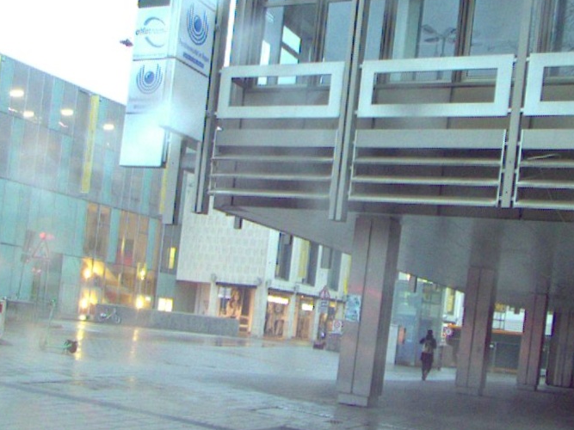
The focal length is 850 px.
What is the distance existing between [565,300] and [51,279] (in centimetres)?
1716

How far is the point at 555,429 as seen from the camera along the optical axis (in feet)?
44.7

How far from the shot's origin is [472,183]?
1215 centimetres

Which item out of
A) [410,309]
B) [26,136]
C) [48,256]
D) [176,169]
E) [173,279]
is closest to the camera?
[176,169]

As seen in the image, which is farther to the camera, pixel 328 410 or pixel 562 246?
pixel 562 246

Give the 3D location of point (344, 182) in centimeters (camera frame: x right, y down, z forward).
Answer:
(86, -45, 1298)

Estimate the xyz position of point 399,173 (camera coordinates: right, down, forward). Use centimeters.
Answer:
(180, -62, 1382)

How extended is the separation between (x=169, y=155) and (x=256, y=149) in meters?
2.51

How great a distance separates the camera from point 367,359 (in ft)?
45.9

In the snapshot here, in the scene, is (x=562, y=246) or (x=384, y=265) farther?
(x=562, y=246)

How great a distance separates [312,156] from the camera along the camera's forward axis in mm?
14539

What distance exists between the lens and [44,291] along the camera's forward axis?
25.0 meters

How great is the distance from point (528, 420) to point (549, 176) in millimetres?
4423

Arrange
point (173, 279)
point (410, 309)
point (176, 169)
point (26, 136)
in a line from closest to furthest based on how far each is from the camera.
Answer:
1. point (176, 169)
2. point (410, 309)
3. point (26, 136)
4. point (173, 279)

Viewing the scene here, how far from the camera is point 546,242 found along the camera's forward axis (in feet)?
49.3

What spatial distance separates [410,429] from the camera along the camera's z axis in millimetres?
12124

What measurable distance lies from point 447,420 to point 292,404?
2530 mm

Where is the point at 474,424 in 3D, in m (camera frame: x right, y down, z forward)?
(3.00, 3.22, 13.36)

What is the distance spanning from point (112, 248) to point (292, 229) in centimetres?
5660

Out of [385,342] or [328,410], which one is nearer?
[328,410]

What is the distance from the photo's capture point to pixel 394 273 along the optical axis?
14.5 metres

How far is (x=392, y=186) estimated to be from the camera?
45.3 ft

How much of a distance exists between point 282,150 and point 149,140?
3.34 metres
